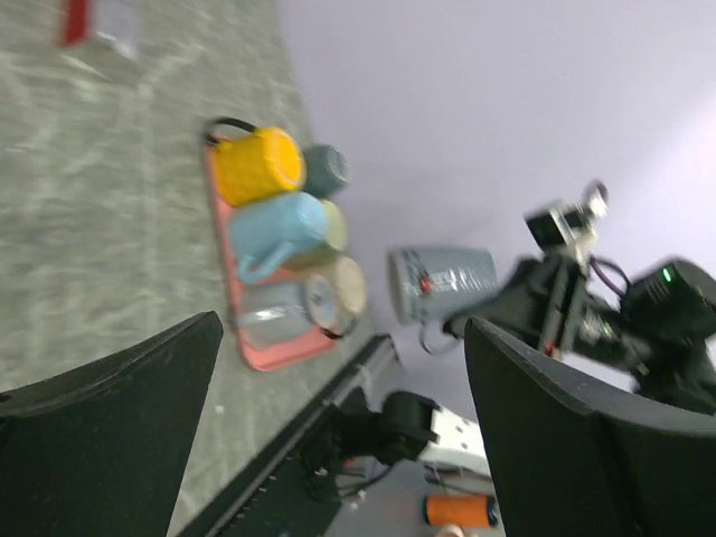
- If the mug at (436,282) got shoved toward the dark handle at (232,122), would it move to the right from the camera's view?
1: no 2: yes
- 1
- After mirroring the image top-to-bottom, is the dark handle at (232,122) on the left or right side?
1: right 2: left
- 2
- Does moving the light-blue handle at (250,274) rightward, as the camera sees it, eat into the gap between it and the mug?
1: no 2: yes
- 2
